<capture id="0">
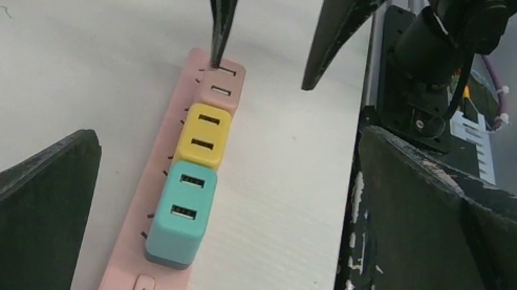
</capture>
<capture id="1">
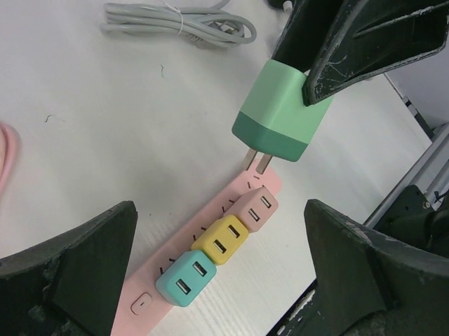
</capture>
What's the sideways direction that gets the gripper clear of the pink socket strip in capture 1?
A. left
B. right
B
